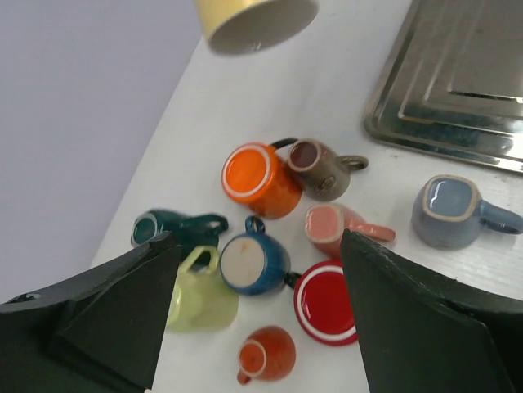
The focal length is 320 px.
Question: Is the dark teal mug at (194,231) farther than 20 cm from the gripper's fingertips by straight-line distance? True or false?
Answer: True.

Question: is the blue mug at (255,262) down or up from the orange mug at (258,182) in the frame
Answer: down

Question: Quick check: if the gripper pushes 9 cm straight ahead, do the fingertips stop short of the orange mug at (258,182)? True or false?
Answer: True.

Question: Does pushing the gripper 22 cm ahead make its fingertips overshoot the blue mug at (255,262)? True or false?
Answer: True.

